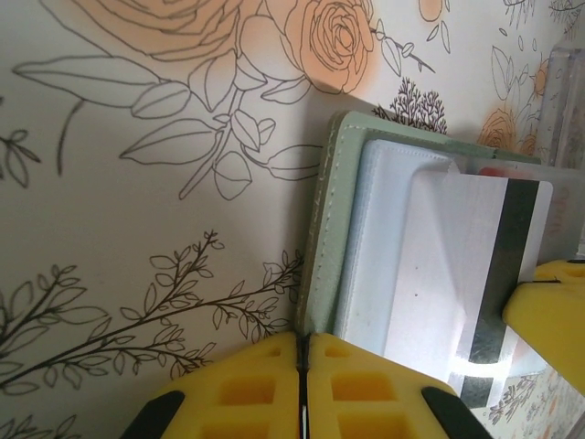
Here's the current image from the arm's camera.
Is it more than 50 mm from the camera to the credit card @ (448, 255)? (yes/no) Answer: yes
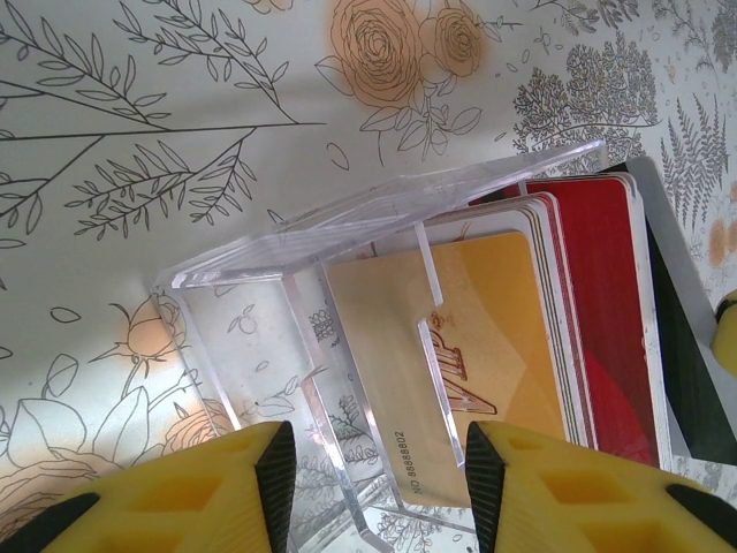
Is it more than 300 mm from the camera to the point at (316, 112)? (yes/no) Answer: no
